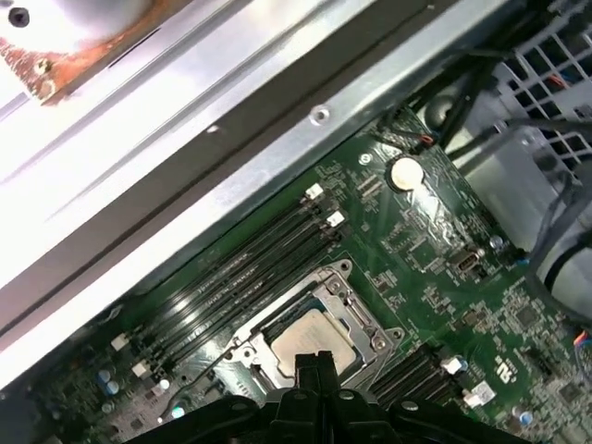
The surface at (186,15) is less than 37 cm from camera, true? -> yes
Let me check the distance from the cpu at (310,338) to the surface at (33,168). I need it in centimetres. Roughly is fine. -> It comes to 22 cm.
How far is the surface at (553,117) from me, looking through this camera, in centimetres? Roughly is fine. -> Somewhere near 23 cm.
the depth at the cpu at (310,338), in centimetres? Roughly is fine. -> About 23 cm.
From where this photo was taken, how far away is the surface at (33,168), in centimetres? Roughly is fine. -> Roughly 25 cm.
